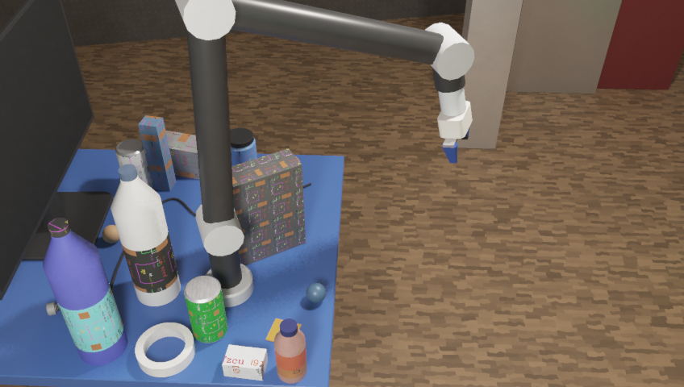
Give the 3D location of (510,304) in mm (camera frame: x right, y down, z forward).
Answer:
(561, 368, 2197)

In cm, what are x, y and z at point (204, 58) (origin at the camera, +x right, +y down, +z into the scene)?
(-20.4, -20.1, 98.4)

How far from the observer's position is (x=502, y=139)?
2917 millimetres

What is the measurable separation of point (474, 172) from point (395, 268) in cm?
64.7

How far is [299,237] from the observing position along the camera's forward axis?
1.43 meters

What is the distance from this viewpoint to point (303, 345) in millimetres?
1133

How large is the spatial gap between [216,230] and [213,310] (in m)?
0.15

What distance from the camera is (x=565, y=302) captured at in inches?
86.71

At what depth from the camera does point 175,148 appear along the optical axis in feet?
5.17

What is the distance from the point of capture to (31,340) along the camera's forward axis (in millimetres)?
1248

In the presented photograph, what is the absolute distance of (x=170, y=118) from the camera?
3.04 m

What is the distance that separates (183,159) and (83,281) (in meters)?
0.56

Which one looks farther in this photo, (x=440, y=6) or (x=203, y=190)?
(x=440, y=6)

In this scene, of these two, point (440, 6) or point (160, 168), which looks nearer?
point (160, 168)

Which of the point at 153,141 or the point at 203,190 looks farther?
the point at 153,141

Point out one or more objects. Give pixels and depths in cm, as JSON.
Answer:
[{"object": "box", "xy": [269, 205], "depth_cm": 132.9}]

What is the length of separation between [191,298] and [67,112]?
0.60 meters

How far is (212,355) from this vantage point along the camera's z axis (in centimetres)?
122.2
